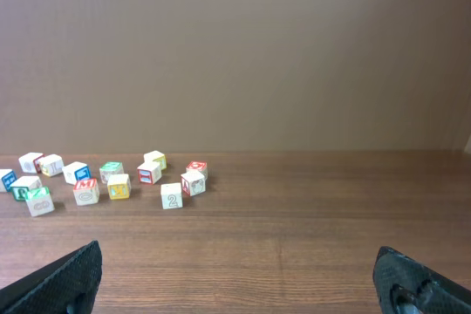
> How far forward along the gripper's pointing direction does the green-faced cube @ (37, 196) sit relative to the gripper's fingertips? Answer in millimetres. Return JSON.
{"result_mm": 280}
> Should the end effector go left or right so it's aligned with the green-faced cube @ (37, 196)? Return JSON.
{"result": "left"}
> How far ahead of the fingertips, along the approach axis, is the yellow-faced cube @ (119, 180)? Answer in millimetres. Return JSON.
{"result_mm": 331}
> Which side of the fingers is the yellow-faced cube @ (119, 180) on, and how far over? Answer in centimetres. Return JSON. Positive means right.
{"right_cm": -19.6}
